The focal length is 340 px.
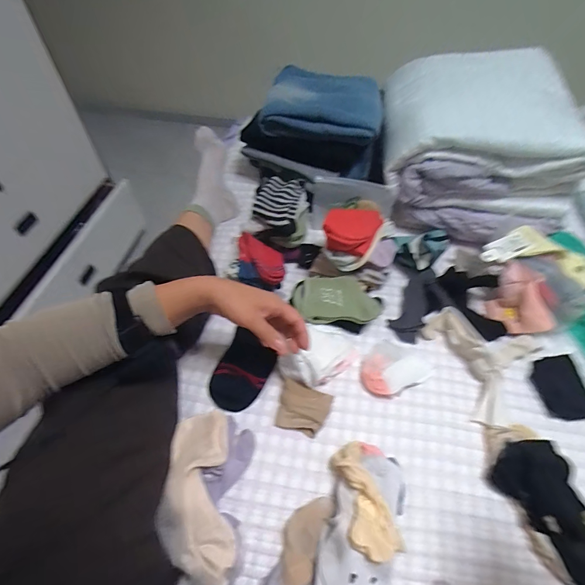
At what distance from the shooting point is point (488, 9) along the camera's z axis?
0.706 m

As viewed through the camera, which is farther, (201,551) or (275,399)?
(275,399)

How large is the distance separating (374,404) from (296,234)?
0.328 metres

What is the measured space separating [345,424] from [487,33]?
87.8 centimetres

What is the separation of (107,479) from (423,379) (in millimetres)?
456

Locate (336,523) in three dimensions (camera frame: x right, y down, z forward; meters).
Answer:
(0.050, 0.264, 0.392)

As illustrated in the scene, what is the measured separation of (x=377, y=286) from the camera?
656mm

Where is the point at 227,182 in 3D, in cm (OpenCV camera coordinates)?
(-16.3, -27.4, 85.5)

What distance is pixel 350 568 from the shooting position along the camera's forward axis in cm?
37.0

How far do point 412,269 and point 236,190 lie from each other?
0.469 m

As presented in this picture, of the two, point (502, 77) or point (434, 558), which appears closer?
point (434, 558)

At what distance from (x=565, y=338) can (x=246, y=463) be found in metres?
0.588

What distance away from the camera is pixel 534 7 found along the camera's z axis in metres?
0.709

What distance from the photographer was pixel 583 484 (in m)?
0.473

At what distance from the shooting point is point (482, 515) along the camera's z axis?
0.446 meters

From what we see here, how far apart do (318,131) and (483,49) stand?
0.448m

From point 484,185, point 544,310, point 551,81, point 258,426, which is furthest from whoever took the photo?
point 551,81

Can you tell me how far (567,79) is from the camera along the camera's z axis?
83.1 cm

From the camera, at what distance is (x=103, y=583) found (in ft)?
1.172

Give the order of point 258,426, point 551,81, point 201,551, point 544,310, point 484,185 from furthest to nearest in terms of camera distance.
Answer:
point 551,81
point 484,185
point 544,310
point 258,426
point 201,551

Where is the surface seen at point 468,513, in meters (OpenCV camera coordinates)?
(0.231, 0.290, 0.447)

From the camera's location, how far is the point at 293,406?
49.8 centimetres
